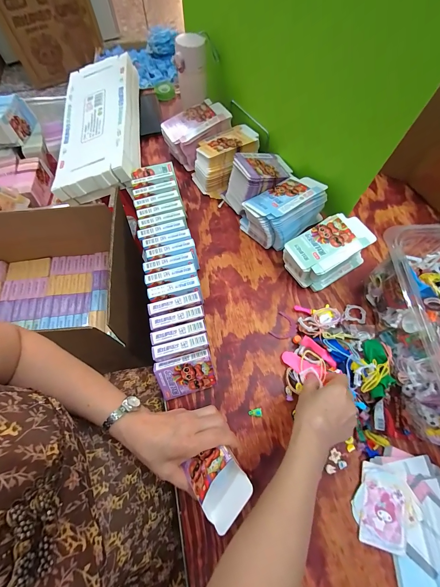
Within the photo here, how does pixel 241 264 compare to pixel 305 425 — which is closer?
pixel 305 425

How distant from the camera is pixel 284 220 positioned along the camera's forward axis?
505 mm

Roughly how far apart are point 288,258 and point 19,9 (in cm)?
209.2

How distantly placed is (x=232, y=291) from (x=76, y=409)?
1.068ft

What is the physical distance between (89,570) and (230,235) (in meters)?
0.52

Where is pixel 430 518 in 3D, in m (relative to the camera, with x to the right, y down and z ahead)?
(0.314, 0.335, 0.387)

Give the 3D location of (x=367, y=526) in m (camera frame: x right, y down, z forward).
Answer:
(0.219, 0.345, 0.385)

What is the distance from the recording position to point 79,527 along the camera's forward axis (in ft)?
0.72

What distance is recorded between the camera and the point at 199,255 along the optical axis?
556 millimetres

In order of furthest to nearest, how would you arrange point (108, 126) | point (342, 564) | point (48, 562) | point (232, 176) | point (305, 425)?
point (108, 126) > point (232, 176) > point (342, 564) > point (305, 425) > point (48, 562)

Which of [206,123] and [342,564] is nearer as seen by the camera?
[342,564]

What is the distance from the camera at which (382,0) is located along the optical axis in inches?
20.06

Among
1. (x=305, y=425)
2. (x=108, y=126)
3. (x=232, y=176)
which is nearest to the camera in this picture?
(x=305, y=425)

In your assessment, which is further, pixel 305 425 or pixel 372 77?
pixel 372 77

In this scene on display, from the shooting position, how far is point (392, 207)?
62.0cm

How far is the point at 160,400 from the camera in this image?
48.1cm

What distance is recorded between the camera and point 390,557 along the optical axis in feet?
1.23

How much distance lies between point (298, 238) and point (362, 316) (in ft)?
0.64

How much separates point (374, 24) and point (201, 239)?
588 millimetres

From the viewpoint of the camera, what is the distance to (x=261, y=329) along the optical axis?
50.0cm

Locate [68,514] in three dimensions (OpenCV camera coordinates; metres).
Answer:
(-0.125, 0.182, 0.214)

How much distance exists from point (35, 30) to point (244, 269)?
6.734 feet

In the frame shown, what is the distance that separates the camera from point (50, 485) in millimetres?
208
